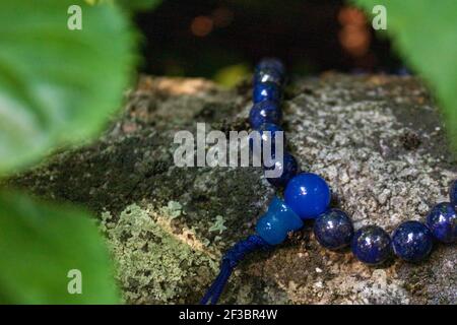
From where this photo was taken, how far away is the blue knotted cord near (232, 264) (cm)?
23.5 centimeters
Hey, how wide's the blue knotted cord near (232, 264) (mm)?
3 millimeters
